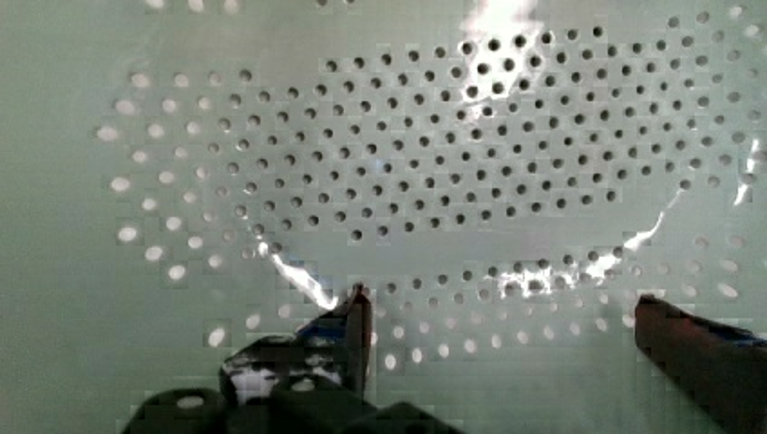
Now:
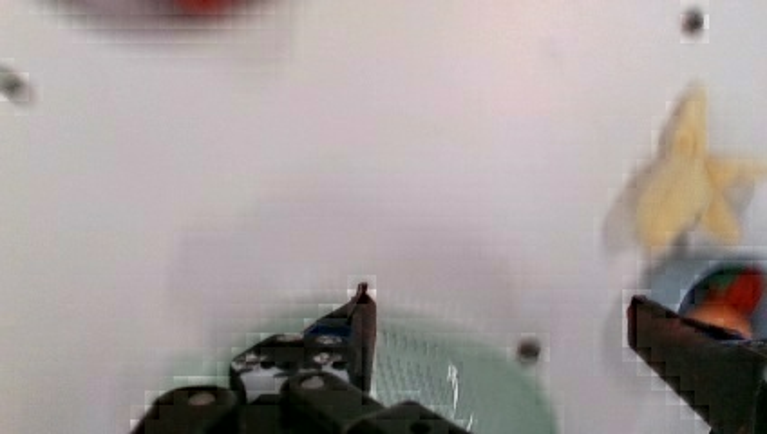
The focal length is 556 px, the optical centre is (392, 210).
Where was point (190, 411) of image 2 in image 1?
on the gripper
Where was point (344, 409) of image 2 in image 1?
on the gripper
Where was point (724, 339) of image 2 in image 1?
on the gripper
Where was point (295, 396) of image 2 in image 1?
on the gripper
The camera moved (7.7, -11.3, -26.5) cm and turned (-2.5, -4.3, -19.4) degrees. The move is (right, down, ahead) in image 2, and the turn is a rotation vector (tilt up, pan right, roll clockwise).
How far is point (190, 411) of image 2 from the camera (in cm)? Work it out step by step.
In image 1: it moves with the camera, so can't triangulate
Estimated depth ≈ 9.3 cm
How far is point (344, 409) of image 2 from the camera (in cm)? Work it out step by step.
In image 1: it moves with the camera, so can't triangulate
Estimated depth ≈ 9.4 cm
